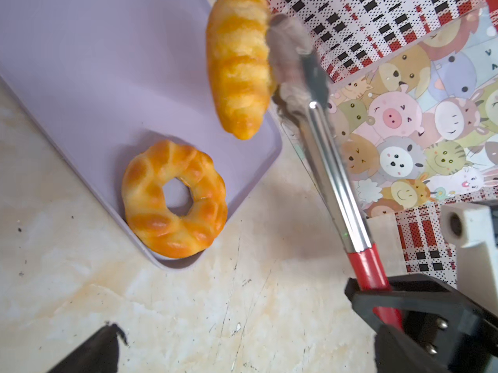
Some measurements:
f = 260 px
Operator: What's the doughnut at (175,236)'s width?
Robot: 0.098 m
Operator: How far back from the lens is the doughnut at (175,236)?
Robot: 0.227 m
Operator: How long would a straight line from the tray at (86,30) to the doughnut at (175,236) be?
Robot: 0.196 m
Operator: Please report the distance between the lens and the tray.
Robot: 0.243 m
